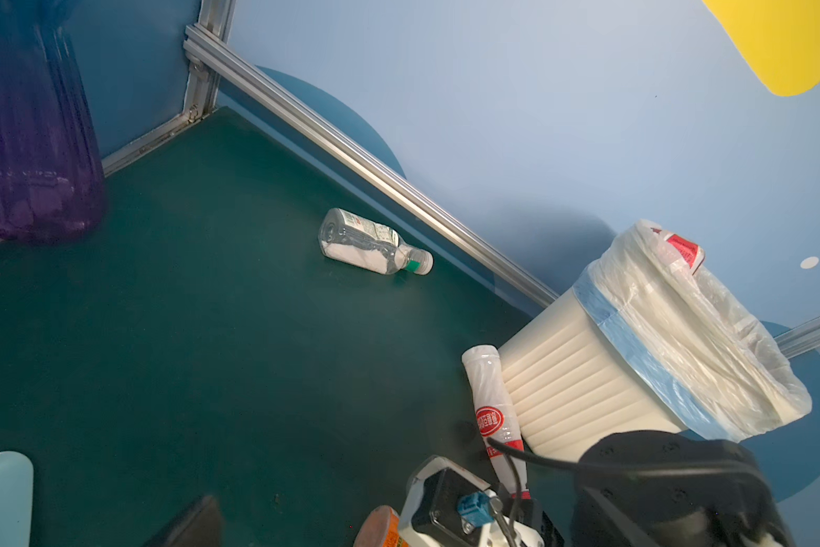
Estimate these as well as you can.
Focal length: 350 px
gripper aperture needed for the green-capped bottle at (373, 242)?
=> Roughly 0.069 metres
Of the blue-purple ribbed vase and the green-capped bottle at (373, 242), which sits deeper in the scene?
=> The green-capped bottle
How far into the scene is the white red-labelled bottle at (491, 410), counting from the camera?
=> Roughly 0.473 metres
